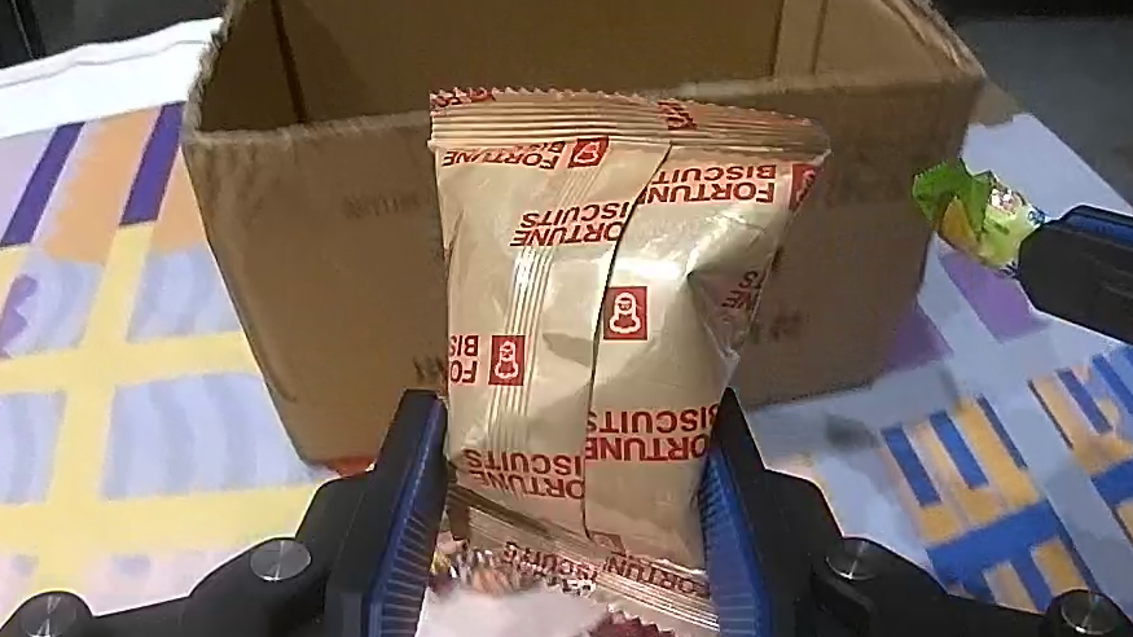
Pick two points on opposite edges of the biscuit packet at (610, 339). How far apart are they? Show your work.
Real size ≈ 6.6 cm
Edge pixels: (591, 558), (632, 96)
Apparent size = √((632 − 591)² + (558 − 96)²) = 464 px
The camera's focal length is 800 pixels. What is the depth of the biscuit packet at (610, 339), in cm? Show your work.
Depth = focal length × real size ÷ apparent size = 800 × 6.6 ÷ 464 = 11.4 cm
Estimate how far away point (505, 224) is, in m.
0.11
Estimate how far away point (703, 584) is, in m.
0.10
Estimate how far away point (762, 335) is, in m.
0.27
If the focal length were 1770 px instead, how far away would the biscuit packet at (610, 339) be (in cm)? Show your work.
Depth = focal length × real size ÷ apparent size = 1770 × 6.6 ÷ 464 = 25.2 cm
